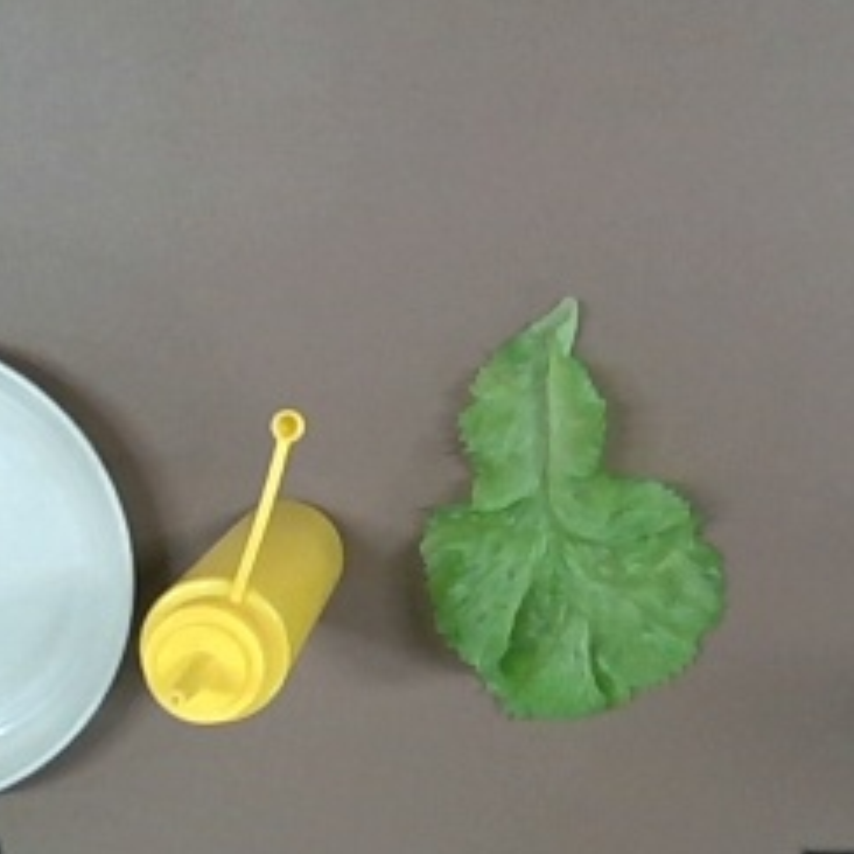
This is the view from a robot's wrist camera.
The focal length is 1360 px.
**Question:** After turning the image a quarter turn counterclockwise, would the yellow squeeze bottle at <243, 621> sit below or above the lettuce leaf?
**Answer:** below

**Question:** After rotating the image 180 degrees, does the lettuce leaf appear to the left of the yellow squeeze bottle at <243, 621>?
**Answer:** yes

